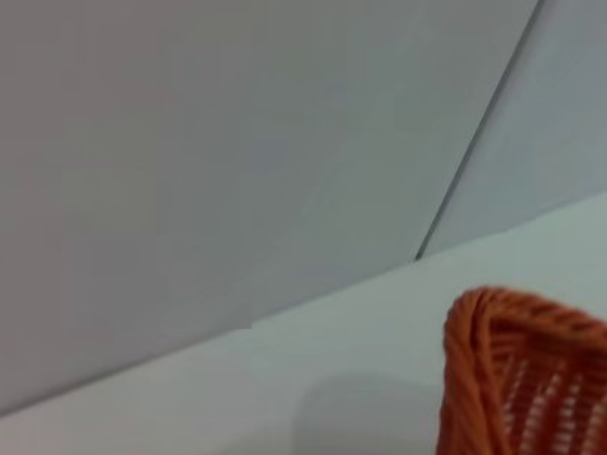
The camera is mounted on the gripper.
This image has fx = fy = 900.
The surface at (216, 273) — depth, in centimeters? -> 38.0 cm.
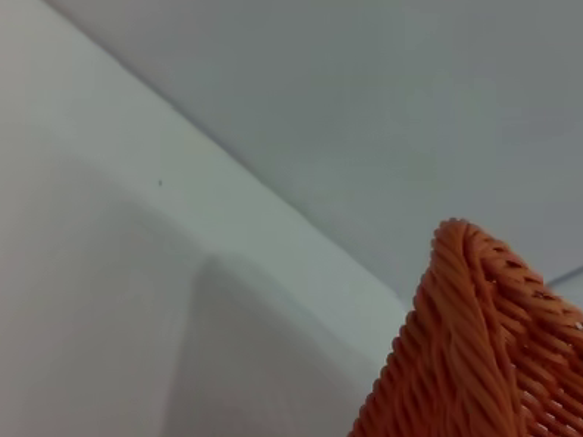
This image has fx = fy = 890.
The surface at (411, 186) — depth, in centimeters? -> 42.9 cm.
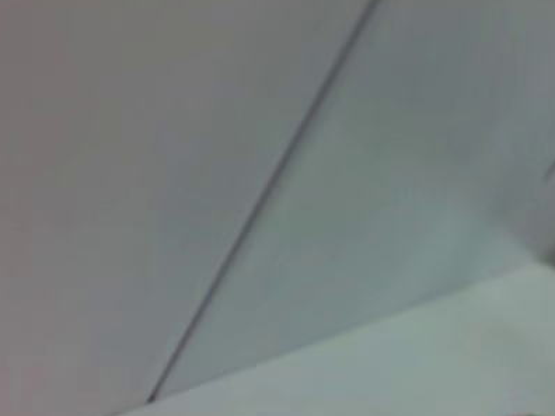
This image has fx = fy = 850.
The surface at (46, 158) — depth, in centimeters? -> 30.5 cm.
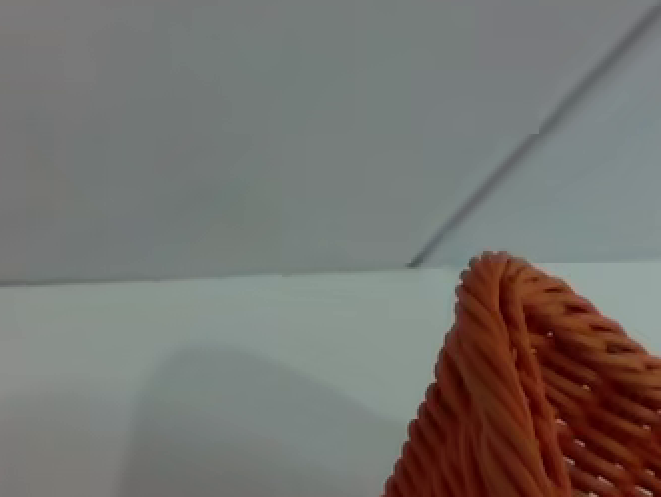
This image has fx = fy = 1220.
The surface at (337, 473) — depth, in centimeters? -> 37.4 cm.
